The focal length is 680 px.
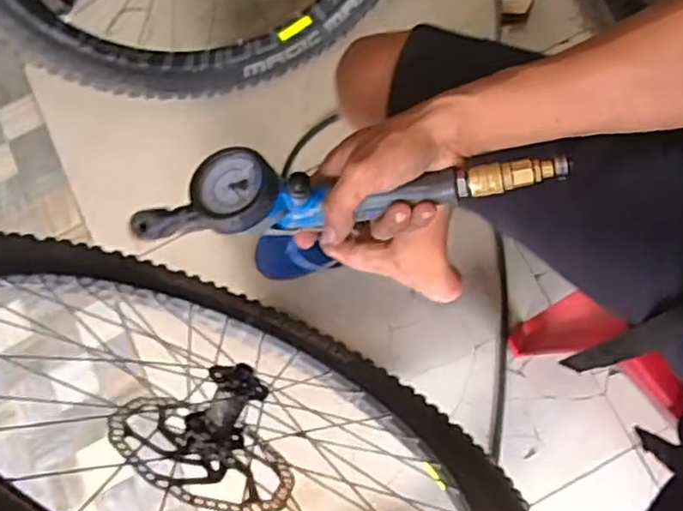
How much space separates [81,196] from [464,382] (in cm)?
70.0

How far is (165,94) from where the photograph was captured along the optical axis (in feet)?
3.506

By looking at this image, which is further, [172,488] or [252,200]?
[172,488]

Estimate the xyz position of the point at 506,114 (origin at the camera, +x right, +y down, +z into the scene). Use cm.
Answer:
(11.9, -10.2, 46.9)

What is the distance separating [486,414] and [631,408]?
20.7 centimetres

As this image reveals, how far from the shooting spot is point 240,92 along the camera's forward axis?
1.131 meters

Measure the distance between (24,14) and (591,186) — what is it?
2.505 feet

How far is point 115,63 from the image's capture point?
1.003 meters

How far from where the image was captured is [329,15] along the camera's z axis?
1.072 metres

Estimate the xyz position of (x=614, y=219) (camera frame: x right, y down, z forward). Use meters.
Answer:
(0.219, -0.030, 0.525)

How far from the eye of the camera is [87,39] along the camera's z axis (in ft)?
3.167

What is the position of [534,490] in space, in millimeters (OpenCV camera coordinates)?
(277, 327, 980)

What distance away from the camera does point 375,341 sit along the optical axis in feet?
3.398

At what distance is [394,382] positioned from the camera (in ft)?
3.194

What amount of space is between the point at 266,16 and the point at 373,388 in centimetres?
66.3

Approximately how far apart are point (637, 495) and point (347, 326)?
0.468 metres

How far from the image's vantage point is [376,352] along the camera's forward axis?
1031mm

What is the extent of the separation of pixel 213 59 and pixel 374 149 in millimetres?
688

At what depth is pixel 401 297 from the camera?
1056mm
